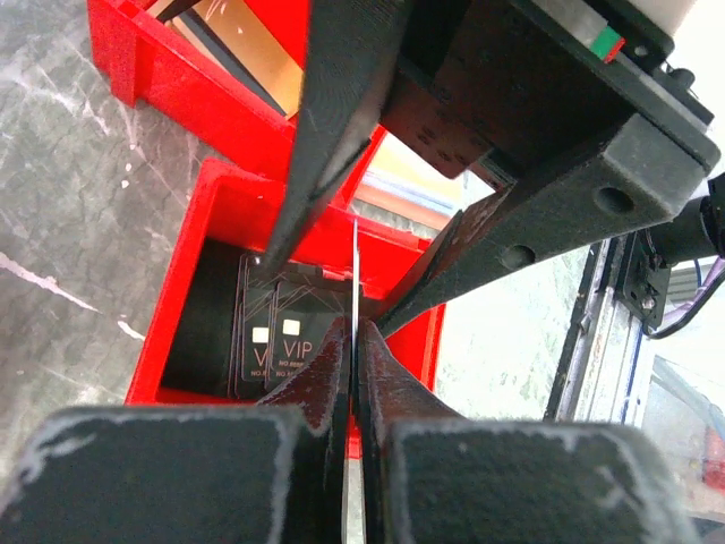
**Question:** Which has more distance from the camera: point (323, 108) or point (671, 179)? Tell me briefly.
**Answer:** Point (323, 108) is farther.

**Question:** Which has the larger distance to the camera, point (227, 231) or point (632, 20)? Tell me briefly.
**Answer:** My answer is point (227, 231).

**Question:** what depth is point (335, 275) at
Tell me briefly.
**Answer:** Roughly 30.0 cm from the viewpoint.

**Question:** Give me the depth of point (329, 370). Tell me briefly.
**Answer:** Approximately 10.0 cm.

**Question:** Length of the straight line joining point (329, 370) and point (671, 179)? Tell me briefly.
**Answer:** Close to 8.1 cm.

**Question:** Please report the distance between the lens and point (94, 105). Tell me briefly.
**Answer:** The camera is 25.7 cm from point (94, 105).

